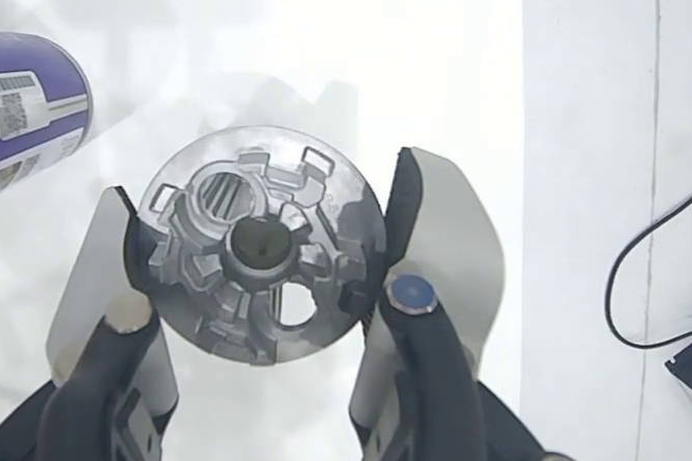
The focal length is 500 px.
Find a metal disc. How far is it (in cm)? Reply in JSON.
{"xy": [216, 223], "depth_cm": 10.8}
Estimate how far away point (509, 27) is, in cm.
16.2
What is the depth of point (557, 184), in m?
0.792
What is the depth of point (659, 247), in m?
0.817
